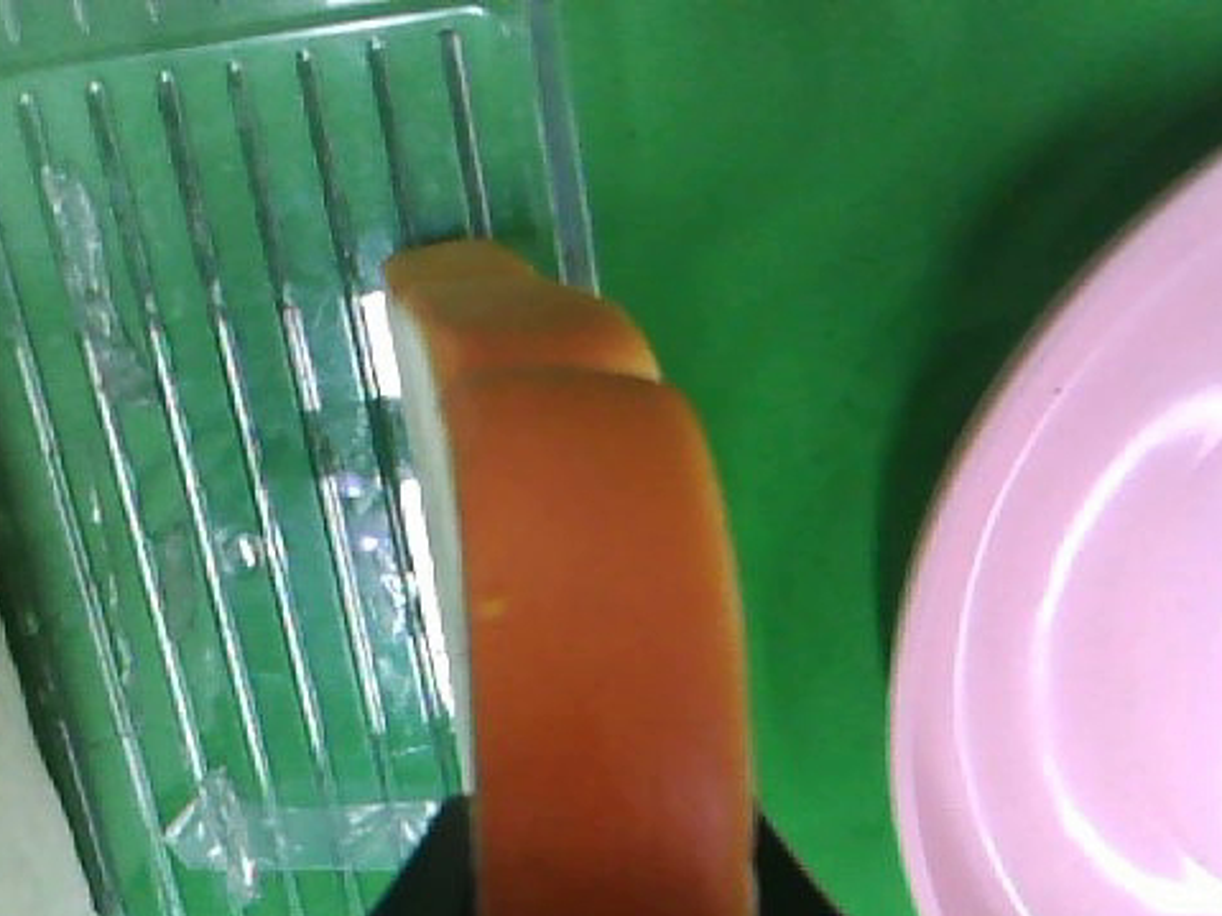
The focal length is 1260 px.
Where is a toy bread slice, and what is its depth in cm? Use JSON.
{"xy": [608, 769], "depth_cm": 8.2}
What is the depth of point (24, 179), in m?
0.199
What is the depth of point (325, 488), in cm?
21.2
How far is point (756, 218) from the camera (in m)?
0.199
